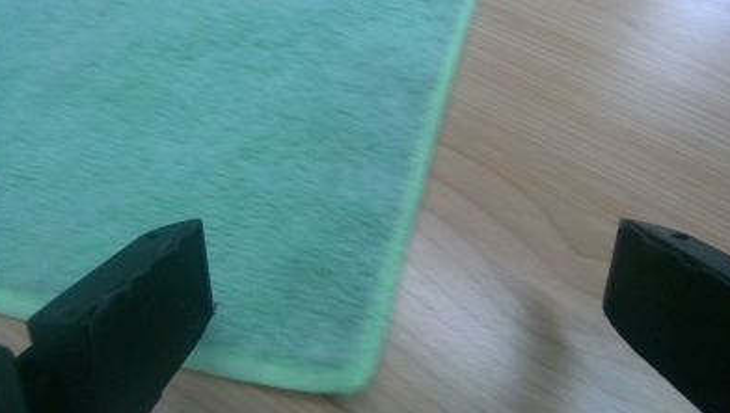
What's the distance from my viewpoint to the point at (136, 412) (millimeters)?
About 63 mm

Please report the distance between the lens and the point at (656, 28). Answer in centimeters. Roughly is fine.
About 16 cm

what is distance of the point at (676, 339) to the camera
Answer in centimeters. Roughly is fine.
About 7 cm

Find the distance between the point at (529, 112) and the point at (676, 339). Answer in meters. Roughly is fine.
About 0.10 m

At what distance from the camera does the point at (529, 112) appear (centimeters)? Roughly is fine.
About 15 cm

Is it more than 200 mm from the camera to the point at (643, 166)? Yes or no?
No

